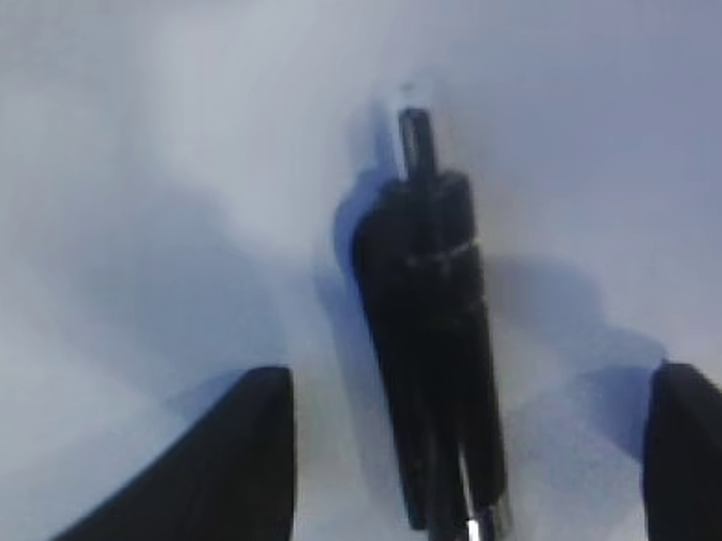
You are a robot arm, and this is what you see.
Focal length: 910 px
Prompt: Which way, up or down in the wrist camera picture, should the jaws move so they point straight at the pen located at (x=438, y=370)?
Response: Up

